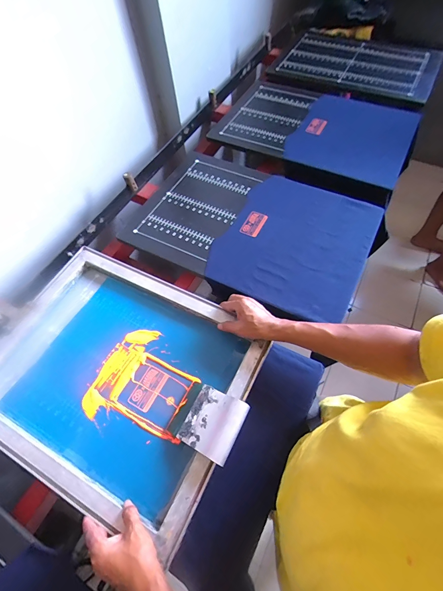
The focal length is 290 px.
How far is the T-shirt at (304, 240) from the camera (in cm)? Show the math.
Edge pixels: (214, 240), (358, 283)
Real span: about 37.6 cm
Apparent span = sqrt((358 - 214)^2 + (283 - 240)^2) = 150 px
Distance = focal length * real span / apparent span = 290 * 37.6 / 150 = 72.7 cm
